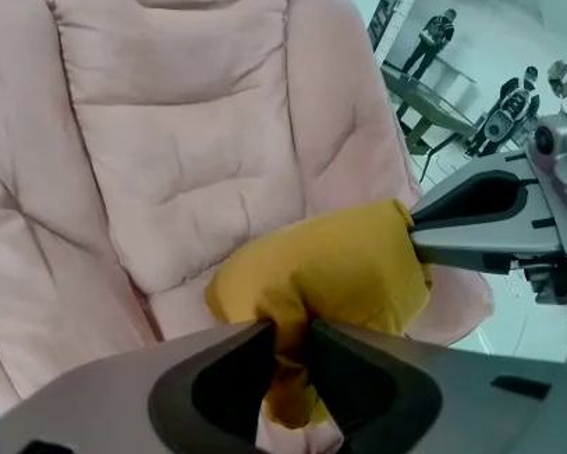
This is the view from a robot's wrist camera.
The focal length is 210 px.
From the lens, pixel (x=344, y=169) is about 36.8 centimeters away.
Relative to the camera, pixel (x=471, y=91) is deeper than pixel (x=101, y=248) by 215.0 centimeters.
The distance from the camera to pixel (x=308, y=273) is 10.7 centimeters.
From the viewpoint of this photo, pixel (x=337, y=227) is 11.7 centimeters away.
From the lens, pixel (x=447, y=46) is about 232.6 centimeters away.
